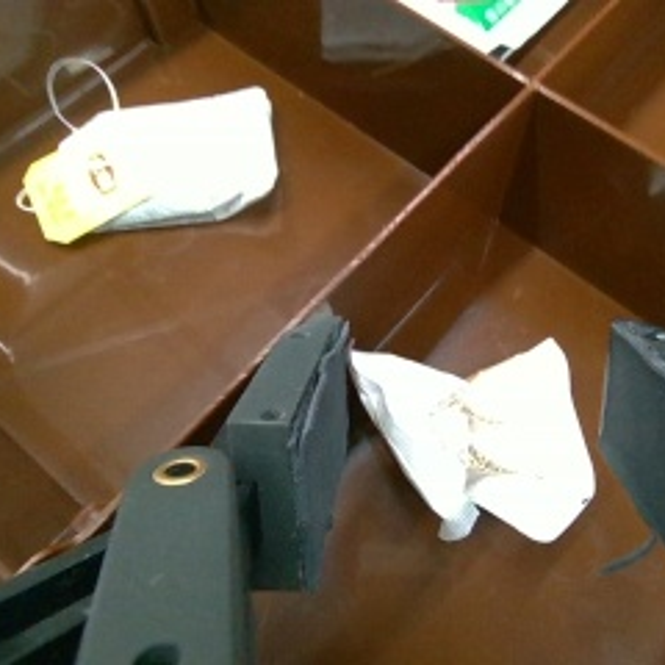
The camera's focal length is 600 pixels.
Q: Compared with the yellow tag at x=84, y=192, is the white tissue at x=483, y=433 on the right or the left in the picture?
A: Right
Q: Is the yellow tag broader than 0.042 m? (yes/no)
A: No
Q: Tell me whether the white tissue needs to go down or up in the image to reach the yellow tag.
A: Up
